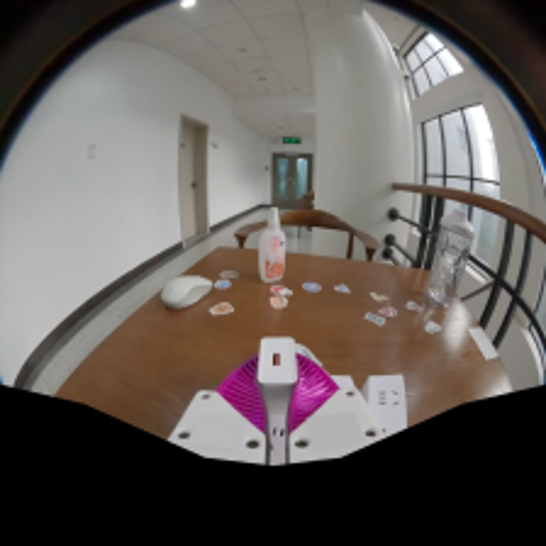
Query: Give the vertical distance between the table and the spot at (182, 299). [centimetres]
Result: 2.2
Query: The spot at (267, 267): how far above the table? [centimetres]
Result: 3.9
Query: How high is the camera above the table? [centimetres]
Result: 20.2
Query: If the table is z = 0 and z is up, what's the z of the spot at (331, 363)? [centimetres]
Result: 0.0
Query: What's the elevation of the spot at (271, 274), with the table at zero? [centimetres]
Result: 2.4
